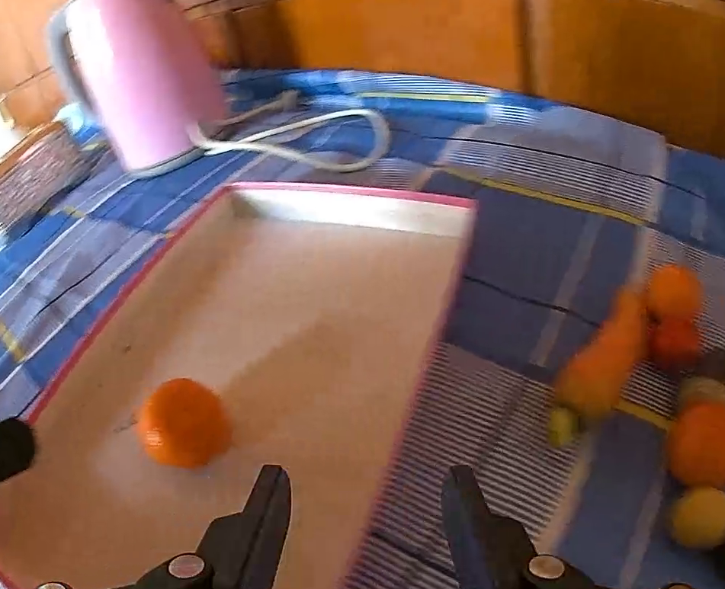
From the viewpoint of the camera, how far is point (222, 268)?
31.2 cm

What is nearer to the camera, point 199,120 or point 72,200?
point 199,120

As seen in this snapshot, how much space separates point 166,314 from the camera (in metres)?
0.29

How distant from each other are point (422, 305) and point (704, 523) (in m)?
0.18

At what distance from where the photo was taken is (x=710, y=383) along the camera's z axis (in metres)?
0.17

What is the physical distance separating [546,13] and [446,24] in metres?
0.11

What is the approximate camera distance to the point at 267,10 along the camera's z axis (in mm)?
508

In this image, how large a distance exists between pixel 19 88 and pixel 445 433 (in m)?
1.41

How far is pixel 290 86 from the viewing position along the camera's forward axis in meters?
0.55

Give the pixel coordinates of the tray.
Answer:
(448, 276)

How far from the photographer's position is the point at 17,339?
0.31 meters

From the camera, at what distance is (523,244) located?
0.29 metres

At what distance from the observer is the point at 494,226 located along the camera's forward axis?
0.31m

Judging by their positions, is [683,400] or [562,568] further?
[683,400]

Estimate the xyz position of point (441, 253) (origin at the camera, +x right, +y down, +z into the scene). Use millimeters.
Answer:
(48, -26, 286)

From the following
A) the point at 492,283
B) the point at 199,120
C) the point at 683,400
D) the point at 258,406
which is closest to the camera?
the point at 683,400

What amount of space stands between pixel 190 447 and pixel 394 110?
0.42 metres

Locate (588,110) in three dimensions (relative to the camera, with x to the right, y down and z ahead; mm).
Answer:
(221, -189, 404)
